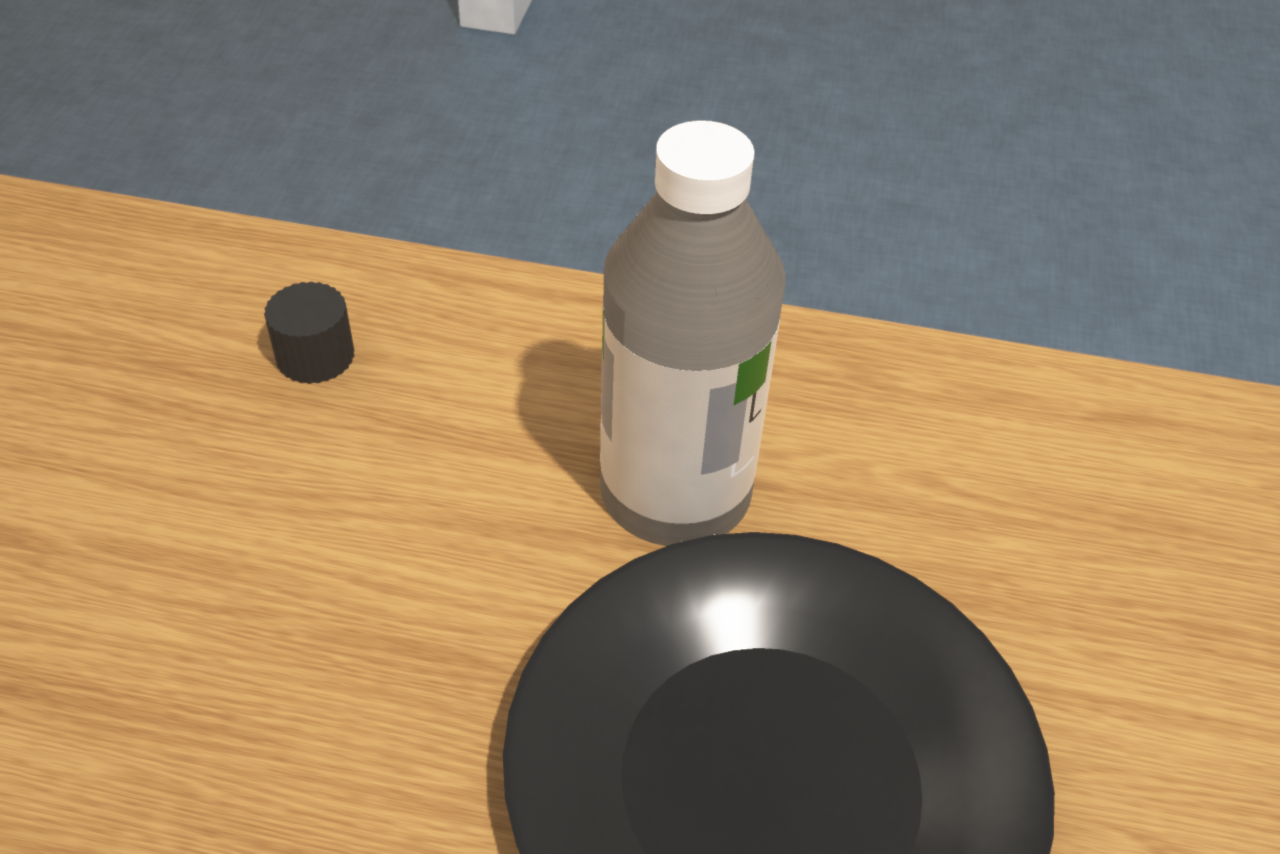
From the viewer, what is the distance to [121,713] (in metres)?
0.448

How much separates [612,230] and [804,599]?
1488 millimetres

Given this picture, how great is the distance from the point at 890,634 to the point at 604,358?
5.59 inches

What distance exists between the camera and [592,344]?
57.5 centimetres

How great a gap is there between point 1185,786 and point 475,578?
261mm

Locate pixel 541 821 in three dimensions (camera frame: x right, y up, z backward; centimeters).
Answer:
(-3.1, -12.4, -40.8)

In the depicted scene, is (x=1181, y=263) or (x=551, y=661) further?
(x=1181, y=263)

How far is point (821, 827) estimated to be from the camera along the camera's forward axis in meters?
0.425

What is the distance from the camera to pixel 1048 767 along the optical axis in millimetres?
422

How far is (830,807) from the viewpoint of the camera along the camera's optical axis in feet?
1.409

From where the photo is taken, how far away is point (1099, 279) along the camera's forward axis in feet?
6.168

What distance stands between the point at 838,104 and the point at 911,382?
167.7cm

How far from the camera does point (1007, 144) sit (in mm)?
2091

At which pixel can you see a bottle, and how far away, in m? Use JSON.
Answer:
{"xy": [688, 343], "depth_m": 0.420}

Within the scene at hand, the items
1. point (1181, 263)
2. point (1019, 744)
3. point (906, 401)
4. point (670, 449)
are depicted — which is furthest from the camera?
point (1181, 263)

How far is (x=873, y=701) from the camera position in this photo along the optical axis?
0.456 meters

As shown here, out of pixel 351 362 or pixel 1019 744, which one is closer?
pixel 1019 744

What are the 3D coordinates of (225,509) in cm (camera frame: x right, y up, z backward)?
(-16.2, -3.2, -50.8)
